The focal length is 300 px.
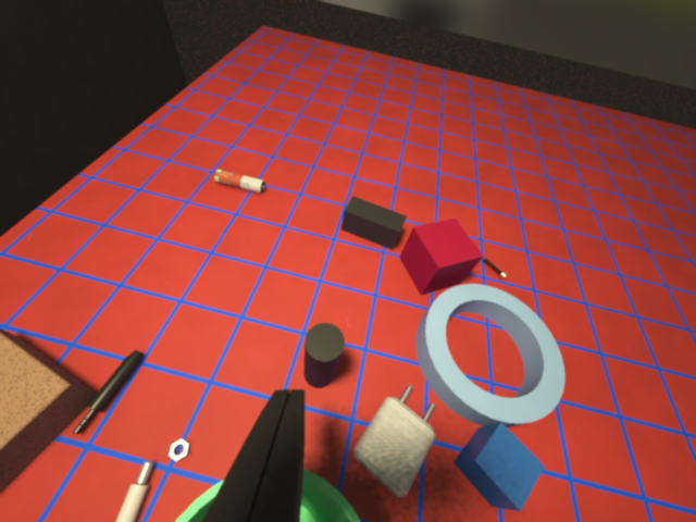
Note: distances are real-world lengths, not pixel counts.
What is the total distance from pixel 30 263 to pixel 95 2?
1.683 ft

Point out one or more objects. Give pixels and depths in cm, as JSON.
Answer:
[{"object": "plug", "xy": [396, 444], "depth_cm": 18.6}, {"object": "cylinder", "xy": [322, 353], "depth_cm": 16.7}, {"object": "nut", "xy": [175, 447], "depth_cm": 18.2}, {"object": "block", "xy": [499, 467], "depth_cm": 17.4}]

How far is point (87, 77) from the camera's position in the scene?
0.504 m

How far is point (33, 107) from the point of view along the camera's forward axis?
439mm

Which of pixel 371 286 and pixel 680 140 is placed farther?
pixel 680 140

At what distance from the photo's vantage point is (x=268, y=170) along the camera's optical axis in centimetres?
34.6

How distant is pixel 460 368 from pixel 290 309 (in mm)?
145

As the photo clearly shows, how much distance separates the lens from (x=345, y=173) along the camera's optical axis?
36.1 cm

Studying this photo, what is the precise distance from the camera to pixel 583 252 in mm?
334

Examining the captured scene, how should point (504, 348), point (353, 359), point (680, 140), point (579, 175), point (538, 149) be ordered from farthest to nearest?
point (680, 140), point (538, 149), point (579, 175), point (504, 348), point (353, 359)

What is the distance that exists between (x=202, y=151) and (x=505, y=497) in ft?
1.349

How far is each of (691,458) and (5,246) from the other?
562mm

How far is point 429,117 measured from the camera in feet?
1.531

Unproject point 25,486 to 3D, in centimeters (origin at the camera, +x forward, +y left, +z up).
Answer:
(16.6, 17.9, -12.6)

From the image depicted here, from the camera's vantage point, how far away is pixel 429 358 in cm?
21.8

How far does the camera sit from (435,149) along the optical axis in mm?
417

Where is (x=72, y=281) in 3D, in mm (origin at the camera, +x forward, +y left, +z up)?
(238, 220, -16)

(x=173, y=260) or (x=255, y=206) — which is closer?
(x=173, y=260)
